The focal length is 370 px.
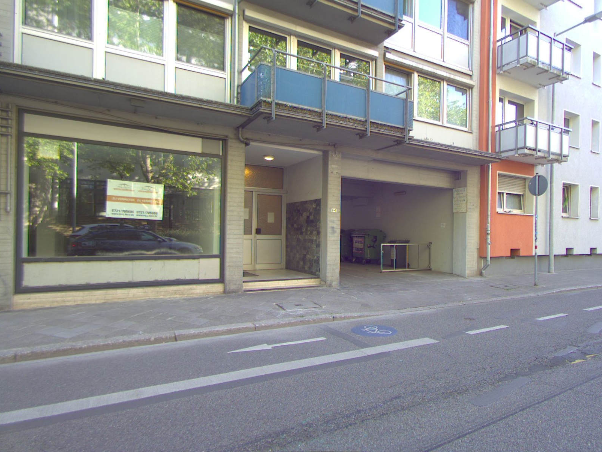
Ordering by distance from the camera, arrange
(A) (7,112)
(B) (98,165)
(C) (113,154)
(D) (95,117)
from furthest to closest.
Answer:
(B) (98,165) > (C) (113,154) > (D) (95,117) > (A) (7,112)

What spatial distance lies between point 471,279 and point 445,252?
5.75 feet

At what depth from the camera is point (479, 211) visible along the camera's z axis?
11936 mm

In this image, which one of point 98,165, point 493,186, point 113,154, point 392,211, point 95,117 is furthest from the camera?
point 392,211

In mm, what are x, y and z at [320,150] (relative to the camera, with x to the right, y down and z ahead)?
(505, -1880, 9607)

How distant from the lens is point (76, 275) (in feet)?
23.5

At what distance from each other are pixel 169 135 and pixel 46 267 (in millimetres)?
3243

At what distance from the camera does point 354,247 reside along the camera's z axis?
52.0ft

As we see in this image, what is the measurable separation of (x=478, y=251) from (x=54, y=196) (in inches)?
526

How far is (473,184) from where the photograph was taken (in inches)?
470

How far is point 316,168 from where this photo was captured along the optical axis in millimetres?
9830

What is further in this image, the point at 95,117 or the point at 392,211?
the point at 392,211

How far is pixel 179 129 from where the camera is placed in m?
7.99

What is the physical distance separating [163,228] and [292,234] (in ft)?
30.1

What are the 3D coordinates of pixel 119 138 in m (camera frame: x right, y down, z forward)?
(-3.50, -1.64, 7.46)

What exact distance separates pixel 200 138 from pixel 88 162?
624 centimetres

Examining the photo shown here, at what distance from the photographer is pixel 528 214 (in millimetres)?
13039

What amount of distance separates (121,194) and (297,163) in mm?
4950

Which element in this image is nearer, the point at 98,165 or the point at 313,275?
the point at 313,275

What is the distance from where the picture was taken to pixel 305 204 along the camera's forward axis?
409 inches

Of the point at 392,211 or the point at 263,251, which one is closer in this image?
the point at 263,251

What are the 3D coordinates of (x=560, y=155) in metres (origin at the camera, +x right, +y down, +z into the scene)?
(8.89, -2.30, 12.11)

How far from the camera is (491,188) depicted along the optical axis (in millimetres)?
12068
